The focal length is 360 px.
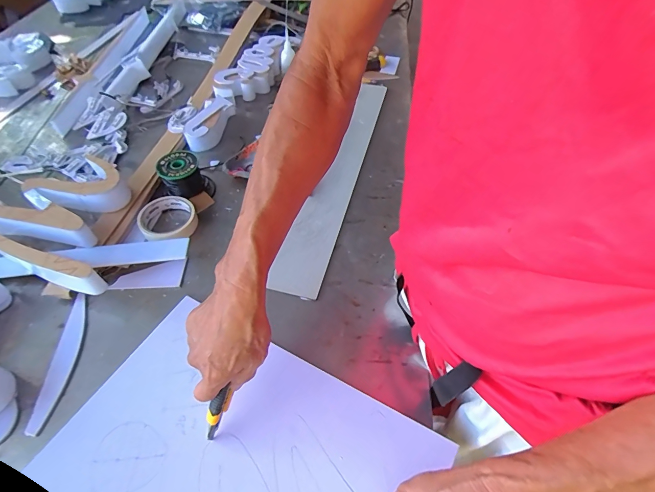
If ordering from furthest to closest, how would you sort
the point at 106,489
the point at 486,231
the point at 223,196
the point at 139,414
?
the point at 223,196
the point at 139,414
the point at 106,489
the point at 486,231

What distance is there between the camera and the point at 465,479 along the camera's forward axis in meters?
0.274

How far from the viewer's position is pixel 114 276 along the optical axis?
54.7 centimetres

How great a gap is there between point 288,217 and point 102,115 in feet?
2.113

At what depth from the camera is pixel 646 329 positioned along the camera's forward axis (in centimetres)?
23.4

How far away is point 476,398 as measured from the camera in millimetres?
395

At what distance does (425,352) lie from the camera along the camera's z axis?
447 millimetres

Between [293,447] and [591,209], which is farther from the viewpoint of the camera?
[293,447]

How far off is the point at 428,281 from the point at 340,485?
0.239 m

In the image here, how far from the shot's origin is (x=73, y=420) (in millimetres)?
418

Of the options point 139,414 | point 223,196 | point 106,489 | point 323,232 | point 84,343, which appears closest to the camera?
point 106,489

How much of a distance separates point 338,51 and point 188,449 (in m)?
0.441

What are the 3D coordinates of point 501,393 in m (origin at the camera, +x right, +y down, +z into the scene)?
(0.168, 0.143, 0.348)

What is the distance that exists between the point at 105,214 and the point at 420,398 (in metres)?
0.571

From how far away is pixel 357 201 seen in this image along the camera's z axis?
0.640 m

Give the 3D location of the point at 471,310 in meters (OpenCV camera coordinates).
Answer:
(0.118, 0.052, 0.294)

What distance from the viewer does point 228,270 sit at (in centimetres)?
33.5

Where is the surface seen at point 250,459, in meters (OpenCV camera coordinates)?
(-0.084, 0.234, 0.395)

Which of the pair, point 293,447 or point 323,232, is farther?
point 323,232

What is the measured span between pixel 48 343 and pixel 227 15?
1.049 meters

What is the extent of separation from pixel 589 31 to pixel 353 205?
1.598ft

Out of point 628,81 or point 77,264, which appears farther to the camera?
point 77,264

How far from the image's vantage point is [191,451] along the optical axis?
0.398m
